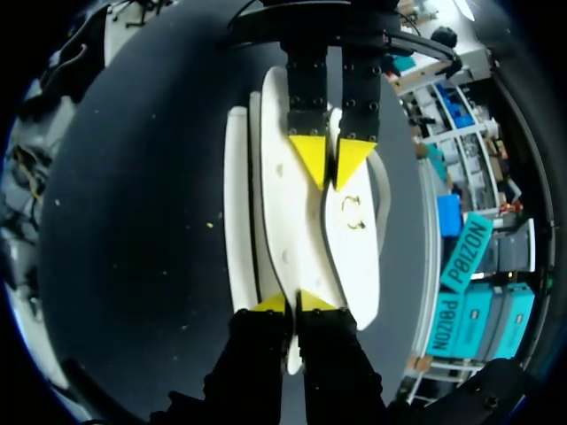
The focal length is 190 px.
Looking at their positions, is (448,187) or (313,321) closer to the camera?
(313,321)

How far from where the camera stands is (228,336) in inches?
4.63

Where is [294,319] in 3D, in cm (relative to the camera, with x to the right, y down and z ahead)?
(0.1, 5.5, 9.5)

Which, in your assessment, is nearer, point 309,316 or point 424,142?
point 309,316

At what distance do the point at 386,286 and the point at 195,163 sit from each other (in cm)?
30.5

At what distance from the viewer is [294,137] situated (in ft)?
0.352

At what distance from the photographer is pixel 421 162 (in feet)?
2.470

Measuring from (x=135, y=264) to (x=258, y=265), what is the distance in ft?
0.291

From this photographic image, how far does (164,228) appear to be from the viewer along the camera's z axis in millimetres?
103

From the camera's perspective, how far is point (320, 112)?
94 mm

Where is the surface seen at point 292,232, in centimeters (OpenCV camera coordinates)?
(0.0, 0.7, 11.1)

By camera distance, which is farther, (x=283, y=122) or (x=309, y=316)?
(x=283, y=122)

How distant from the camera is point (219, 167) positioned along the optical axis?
0.130 metres

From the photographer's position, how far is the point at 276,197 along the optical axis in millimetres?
105

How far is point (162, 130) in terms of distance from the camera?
4.06 inches

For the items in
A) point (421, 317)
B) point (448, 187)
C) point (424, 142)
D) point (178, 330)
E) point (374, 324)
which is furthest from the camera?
point (424, 142)

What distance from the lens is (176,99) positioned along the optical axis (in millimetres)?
109

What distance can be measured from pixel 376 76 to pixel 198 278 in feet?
0.540

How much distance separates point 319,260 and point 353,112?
96 mm

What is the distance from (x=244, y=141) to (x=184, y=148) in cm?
4.9

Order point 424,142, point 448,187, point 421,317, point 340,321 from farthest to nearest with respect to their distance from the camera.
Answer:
point 424,142 → point 448,187 → point 421,317 → point 340,321

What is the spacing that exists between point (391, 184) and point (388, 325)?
260mm

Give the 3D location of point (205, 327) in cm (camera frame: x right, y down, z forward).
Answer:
(-6.3, 7.7, 10.9)
